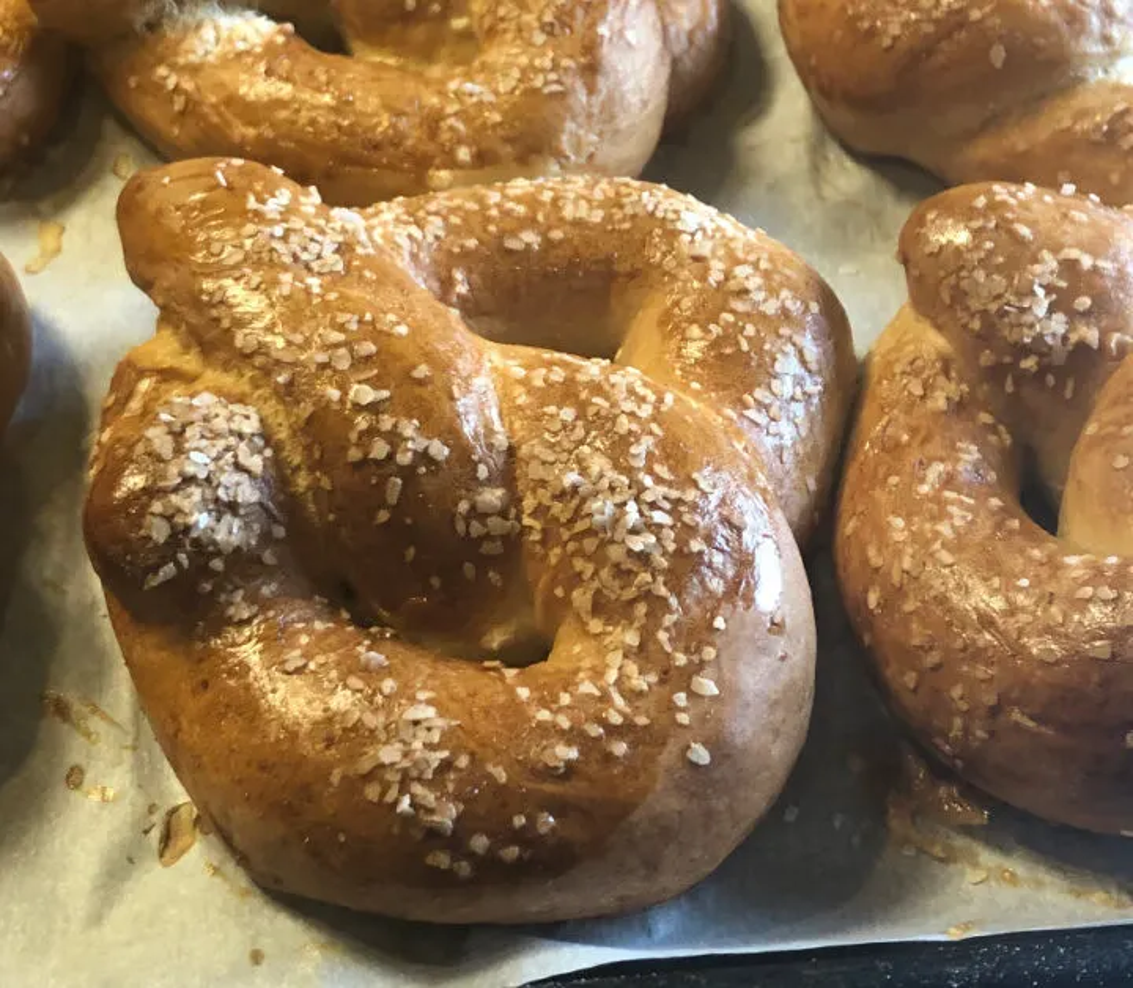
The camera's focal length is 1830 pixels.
Tell me the distance from the viewpoint to the pretzel located at (469,532).
A: 26.8 cm
B: 47.7 cm
Answer:
A
Which is at a greater distance from the camera, pixel (897,195) or pixel (463,239)?
A: pixel (897,195)
B: pixel (463,239)
Answer:
A
Can you estimate how far pixel (897,195) is from the pretzel located at (469,532)?
A: 12.6 cm
B: 4.7 cm
C: 7.7 cm
D: 20.5 cm
Answer:
A
What distance is pixel (502,545) from the camera at?
A: 27.0 cm
B: 14.2 cm
C: 7.5 cm
Answer:
A
Report the depth value at pixel (33,840).
A: 39.0 cm
B: 79.2 cm
C: 55.6 cm
D: 27.4 cm
Answer:
D
How far apart are pixel (502,545) and pixel (33,840) in real space, point to point?
A: 8.3 cm
B: 35.4 cm
C: 17.2 cm
D: 73.0 cm
Answer:
A
